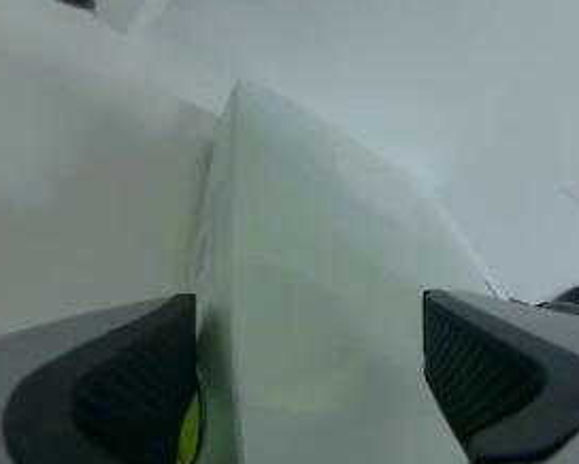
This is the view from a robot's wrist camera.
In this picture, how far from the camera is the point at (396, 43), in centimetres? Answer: Around 43.8 centimetres.
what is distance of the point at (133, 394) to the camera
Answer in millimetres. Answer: It's roughly 66 millimetres from the lens.
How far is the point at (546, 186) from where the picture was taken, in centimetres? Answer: About 68.8 centimetres from the camera.
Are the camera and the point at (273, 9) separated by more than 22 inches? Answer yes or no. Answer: No
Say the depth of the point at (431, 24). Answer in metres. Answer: 0.417 metres, roughly.
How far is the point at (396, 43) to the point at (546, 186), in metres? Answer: I'd say 0.588 metres.
